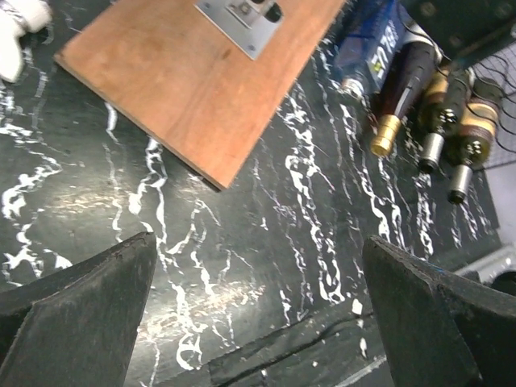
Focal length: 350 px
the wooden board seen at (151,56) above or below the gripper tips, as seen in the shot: Above.
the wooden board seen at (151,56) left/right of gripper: Left.
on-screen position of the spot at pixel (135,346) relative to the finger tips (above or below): Below.
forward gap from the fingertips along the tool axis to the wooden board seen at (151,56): 290mm.
